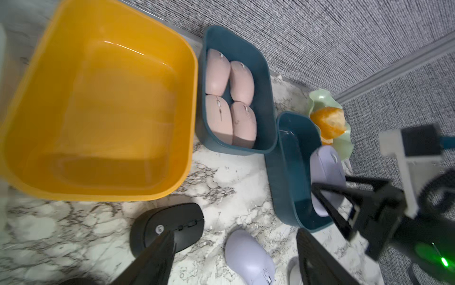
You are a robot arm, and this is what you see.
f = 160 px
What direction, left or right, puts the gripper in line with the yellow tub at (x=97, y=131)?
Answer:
left
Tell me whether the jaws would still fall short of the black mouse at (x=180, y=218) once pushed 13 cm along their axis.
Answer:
No
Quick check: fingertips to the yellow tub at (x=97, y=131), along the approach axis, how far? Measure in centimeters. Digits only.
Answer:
13.4
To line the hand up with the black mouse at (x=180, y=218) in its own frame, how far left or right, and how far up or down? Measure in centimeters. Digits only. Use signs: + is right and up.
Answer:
(-7.0, -9.3)
